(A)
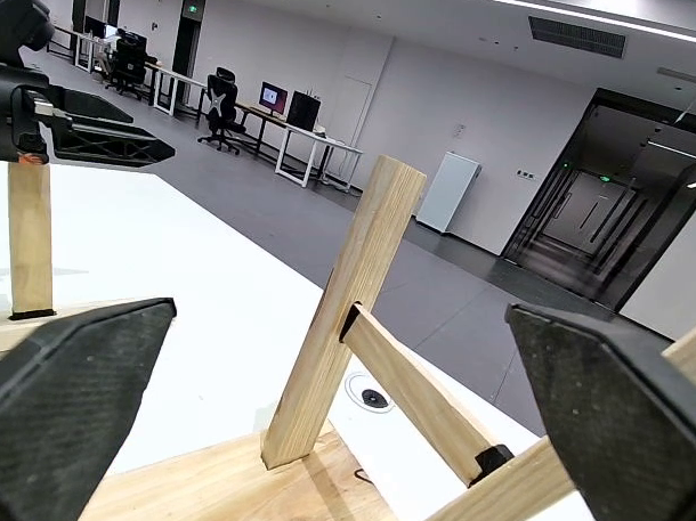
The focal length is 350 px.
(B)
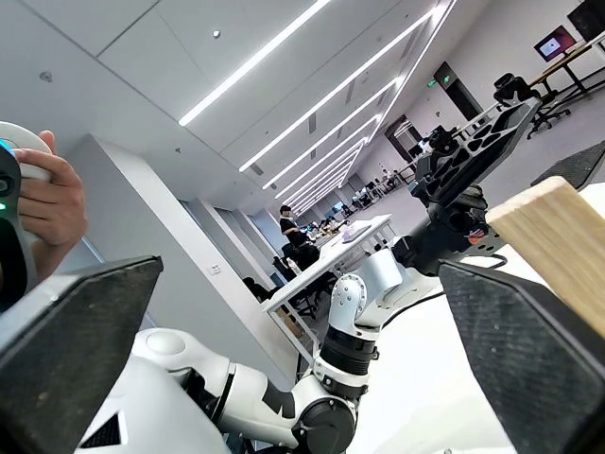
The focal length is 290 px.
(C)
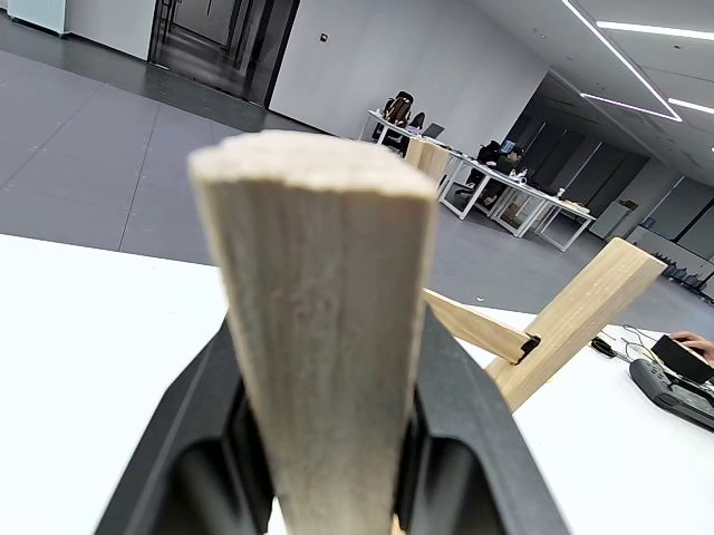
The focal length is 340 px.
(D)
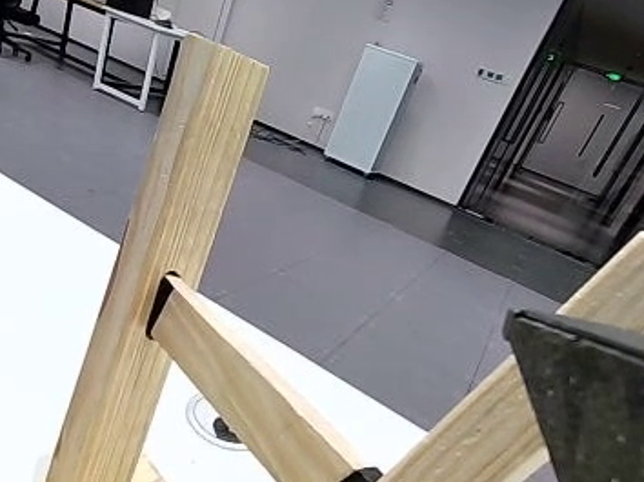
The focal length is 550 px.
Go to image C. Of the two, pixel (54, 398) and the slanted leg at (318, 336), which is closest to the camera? slanted leg at (318, 336)
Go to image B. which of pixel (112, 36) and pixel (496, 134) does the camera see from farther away pixel (112, 36)
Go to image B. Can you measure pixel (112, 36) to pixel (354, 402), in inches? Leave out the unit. 85
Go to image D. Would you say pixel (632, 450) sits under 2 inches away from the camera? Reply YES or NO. NO
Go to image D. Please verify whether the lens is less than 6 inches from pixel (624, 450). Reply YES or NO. YES
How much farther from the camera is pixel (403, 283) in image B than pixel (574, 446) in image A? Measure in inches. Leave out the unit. 8
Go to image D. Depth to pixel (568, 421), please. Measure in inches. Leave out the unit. 3
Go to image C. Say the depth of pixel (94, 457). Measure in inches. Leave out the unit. 8
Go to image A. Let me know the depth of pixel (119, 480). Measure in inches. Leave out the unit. 7
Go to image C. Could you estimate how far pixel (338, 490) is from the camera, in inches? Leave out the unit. 3
